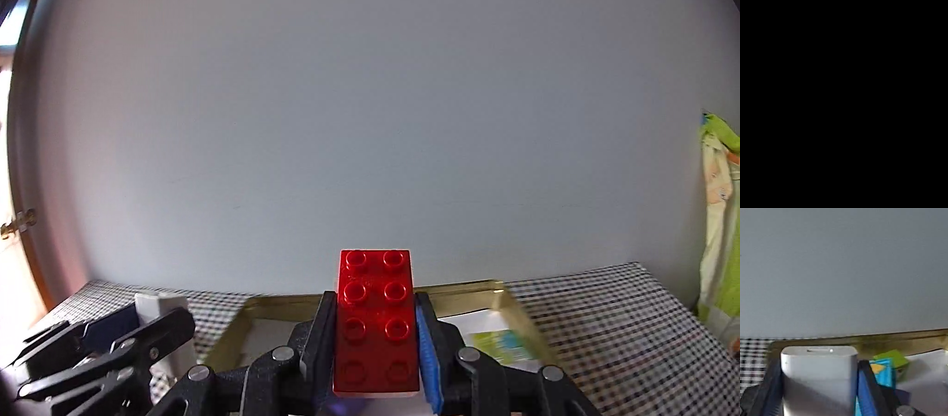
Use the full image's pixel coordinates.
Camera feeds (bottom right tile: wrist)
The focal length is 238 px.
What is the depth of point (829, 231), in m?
0.30
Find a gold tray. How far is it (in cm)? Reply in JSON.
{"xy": [865, 342], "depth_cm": 28.4}
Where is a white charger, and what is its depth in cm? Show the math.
Location: (818, 391)
Edges: (784, 392), (856, 392)
Apparent size = 856 - 784 = 72 px
Physical size: about 2.9 cm
Depth = focal length * physical size / apparent size = 238 * 2.9 / 72 = 9.6 cm
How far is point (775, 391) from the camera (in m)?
0.09
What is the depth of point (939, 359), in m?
0.30
